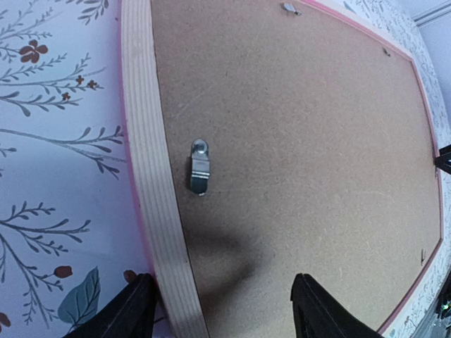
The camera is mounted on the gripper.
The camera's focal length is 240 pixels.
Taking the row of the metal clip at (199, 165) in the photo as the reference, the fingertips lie below it.
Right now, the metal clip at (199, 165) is 0.055 m from the gripper tips.
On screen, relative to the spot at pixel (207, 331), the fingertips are higher.
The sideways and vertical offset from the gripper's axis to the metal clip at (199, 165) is 0.011 m to the left and 0.041 m up.
